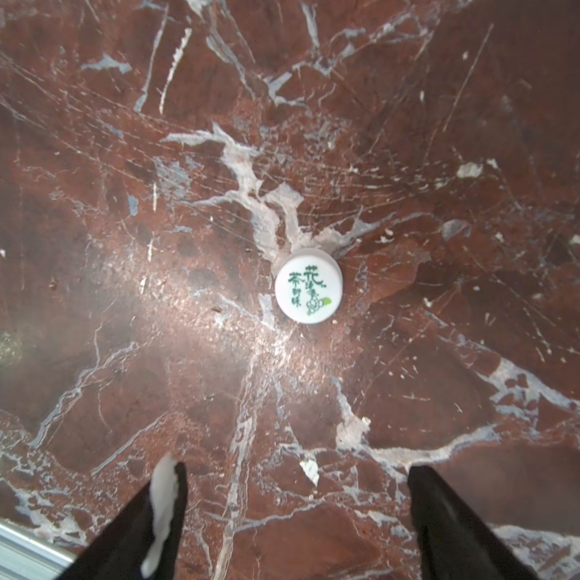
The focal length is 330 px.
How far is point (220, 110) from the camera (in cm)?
13.6
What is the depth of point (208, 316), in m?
0.16
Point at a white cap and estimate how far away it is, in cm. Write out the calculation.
Position in the image: (309, 281)
Endpoints: (274, 286), (342, 286)
Size in pixels = 342 - 274 = 68 px
True size ≈ 2.9 cm
Depth = focal length · true size / size in pixels = 330 · 2.9 / 68 = 14.1 cm
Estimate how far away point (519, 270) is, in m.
0.14
